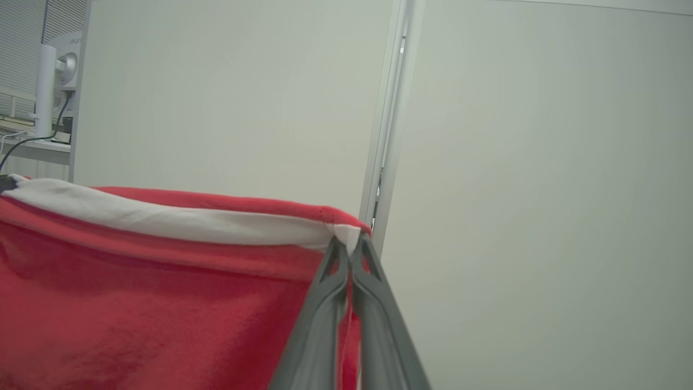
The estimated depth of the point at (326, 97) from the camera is 692 millimeters.
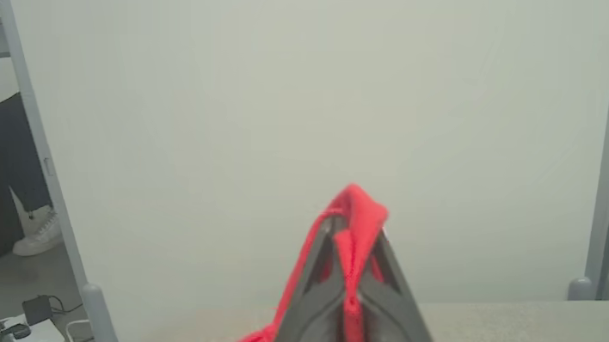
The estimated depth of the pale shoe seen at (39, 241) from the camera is 1741 millimeters.
